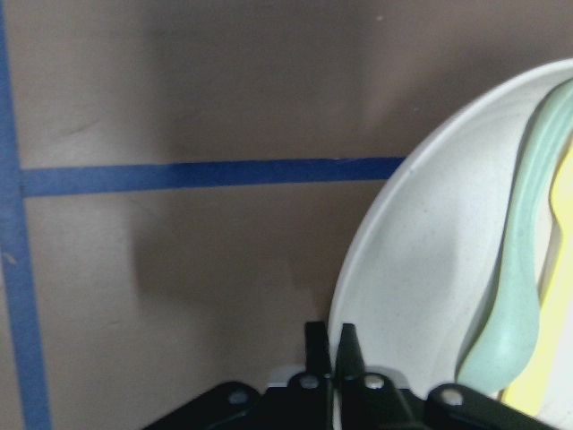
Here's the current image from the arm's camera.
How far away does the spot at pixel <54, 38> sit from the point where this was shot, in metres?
0.148 metres
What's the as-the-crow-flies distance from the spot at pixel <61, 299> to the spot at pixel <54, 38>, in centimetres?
10.1 centimetres
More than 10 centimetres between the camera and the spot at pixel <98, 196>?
yep
